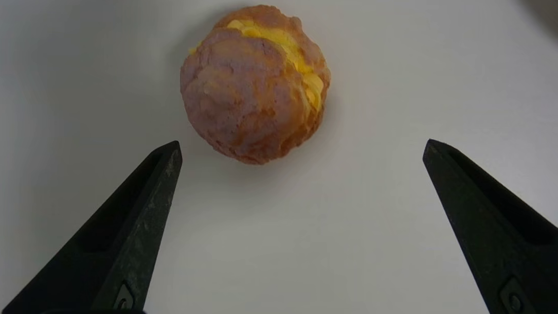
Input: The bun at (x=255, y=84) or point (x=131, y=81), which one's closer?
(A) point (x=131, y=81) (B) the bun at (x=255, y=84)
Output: B
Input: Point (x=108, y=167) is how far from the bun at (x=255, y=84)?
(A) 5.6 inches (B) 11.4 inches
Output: A
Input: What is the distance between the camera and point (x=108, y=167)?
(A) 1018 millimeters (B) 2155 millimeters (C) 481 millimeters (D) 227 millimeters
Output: D
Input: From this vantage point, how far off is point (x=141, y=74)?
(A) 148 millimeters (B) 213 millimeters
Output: B
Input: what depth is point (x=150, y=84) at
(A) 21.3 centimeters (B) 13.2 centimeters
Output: A
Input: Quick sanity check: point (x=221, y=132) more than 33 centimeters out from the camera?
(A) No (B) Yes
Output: A
